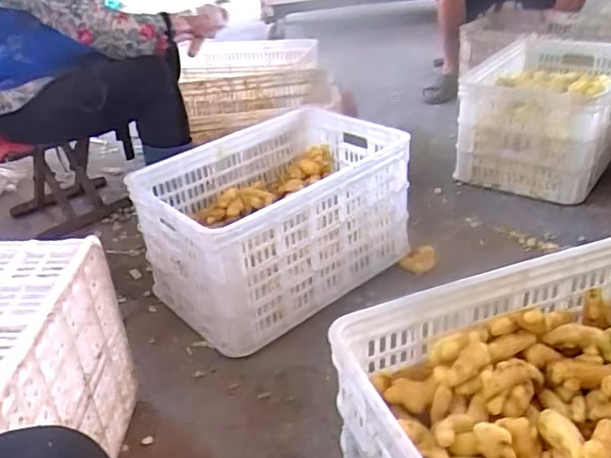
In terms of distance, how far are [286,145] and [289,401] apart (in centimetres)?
66.3

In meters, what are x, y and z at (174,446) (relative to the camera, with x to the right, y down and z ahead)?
(-0.215, 0.357, 0.935)

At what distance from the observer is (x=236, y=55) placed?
2146 millimetres

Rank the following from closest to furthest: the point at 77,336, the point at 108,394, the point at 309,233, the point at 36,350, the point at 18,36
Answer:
1. the point at 36,350
2. the point at 77,336
3. the point at 108,394
4. the point at 309,233
5. the point at 18,36

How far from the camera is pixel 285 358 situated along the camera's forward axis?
3.574ft

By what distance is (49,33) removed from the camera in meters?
1.20

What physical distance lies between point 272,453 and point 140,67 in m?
0.82

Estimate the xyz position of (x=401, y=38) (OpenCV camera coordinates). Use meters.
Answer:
(0.454, -0.900, 2.763)

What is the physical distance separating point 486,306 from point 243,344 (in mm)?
474

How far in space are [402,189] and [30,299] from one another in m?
0.78

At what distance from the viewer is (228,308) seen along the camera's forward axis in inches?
40.28

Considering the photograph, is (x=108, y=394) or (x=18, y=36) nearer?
(x=108, y=394)

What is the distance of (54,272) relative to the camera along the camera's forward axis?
2.607 feet

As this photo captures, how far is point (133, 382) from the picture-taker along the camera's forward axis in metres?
1.00

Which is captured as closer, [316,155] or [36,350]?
[36,350]

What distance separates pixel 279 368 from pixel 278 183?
1.708ft

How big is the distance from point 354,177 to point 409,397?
1.571 ft

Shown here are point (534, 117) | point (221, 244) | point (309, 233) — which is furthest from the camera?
point (534, 117)

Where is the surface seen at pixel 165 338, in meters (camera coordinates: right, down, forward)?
(-0.284, 0.222, 1.156)

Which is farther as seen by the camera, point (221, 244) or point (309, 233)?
point (309, 233)

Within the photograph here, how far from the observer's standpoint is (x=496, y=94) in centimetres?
156.2

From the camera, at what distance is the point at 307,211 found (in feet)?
3.52

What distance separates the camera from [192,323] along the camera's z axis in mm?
1166
